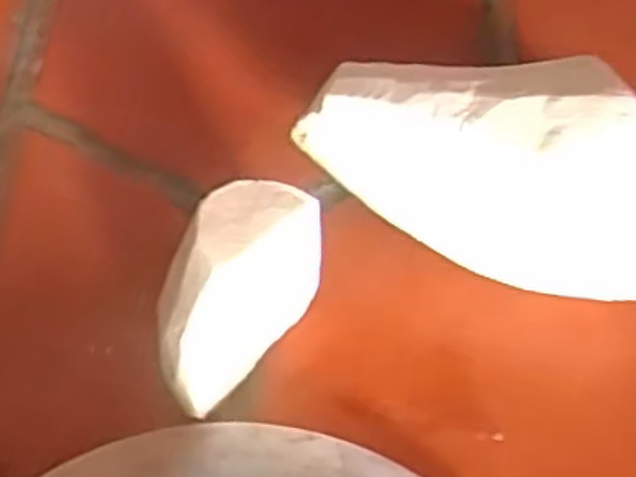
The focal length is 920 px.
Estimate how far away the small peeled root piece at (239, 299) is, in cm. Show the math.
Opposite edges: (296, 187), (188, 416)
Real span: about 11.6 cm
Span in the image = sqrt((296 - 188)^2 + (416 - 187)^2) = 253 px
Distance from the camera = focal length * real span / span in the image = 920 * 11.6 / 253 = 42.2 cm
